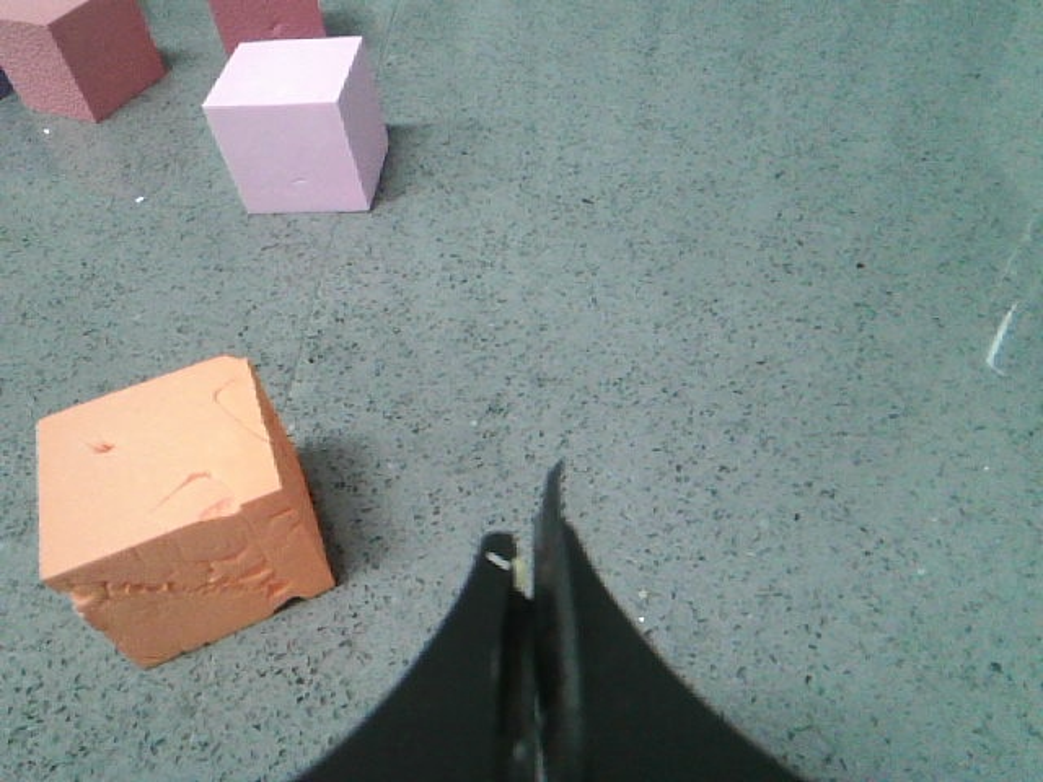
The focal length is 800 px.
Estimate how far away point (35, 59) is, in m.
0.459
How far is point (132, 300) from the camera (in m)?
0.369
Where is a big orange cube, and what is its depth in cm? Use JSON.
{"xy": [180, 528], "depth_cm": 21.4}
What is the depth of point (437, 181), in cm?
41.3
